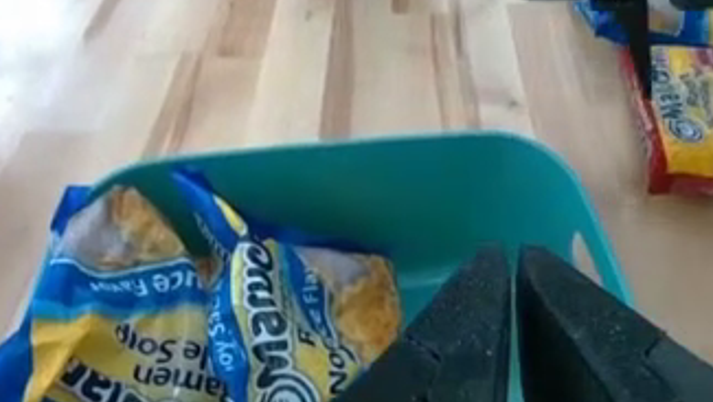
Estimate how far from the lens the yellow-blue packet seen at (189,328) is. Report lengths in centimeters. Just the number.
25.1
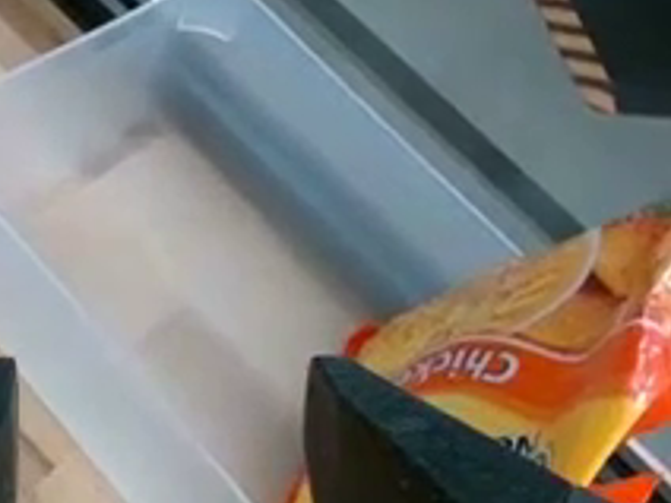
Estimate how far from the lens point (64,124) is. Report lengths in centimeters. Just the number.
33.0
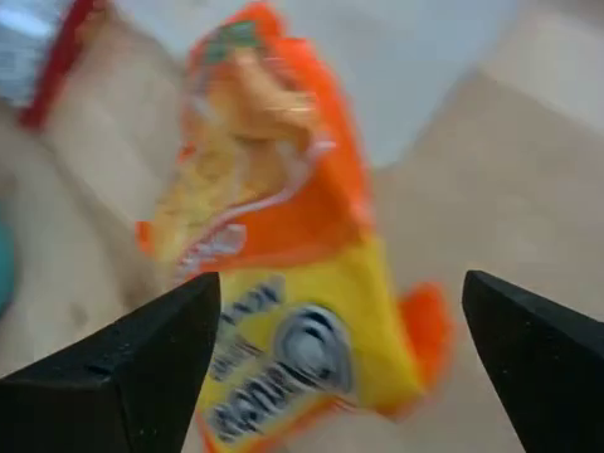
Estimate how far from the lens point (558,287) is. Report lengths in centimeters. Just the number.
13.6
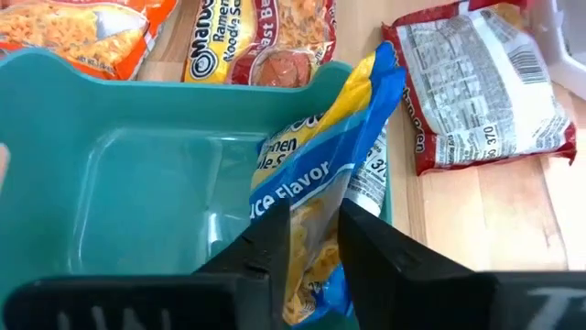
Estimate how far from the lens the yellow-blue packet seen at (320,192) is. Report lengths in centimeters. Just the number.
10.7
